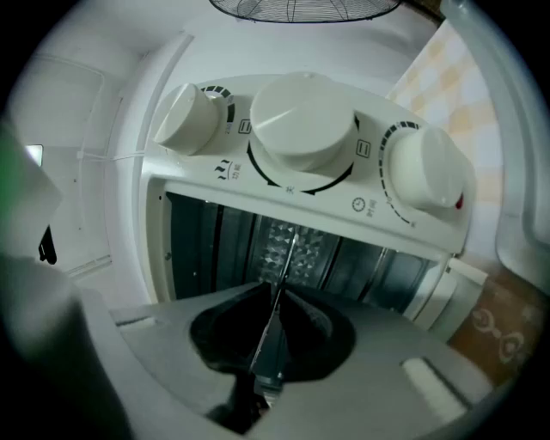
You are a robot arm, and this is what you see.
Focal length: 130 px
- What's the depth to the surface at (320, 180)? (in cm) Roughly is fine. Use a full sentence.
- Along the camera's viewing axis, the surface at (320, 180) is 5 cm out.
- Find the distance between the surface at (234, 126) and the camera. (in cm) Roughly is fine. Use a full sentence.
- Measured from the camera, the surface at (234, 126) is 5 cm away.
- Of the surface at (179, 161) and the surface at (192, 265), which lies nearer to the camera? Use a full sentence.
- Of the surface at (179, 161) and the surface at (192, 265), the camera is closer to the surface at (179, 161).
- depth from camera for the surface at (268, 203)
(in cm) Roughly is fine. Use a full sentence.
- From where the picture was taken, the surface at (268, 203) is about 6 cm away.
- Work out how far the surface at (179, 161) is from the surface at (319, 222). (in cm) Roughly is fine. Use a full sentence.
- A straight line from the surface at (179, 161) to the surface at (319, 222) would be 9 cm long.
